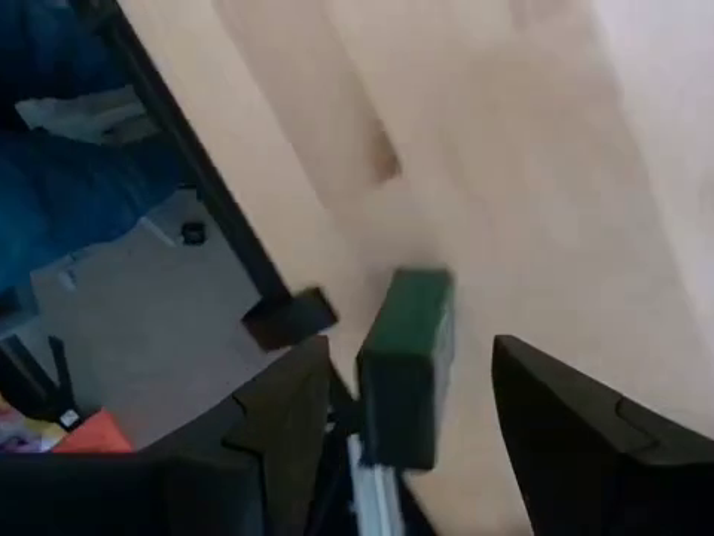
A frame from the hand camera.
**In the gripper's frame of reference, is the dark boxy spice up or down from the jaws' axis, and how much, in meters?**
Down 0.040 metres.

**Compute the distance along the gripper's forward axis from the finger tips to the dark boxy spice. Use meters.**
0.062 metres.

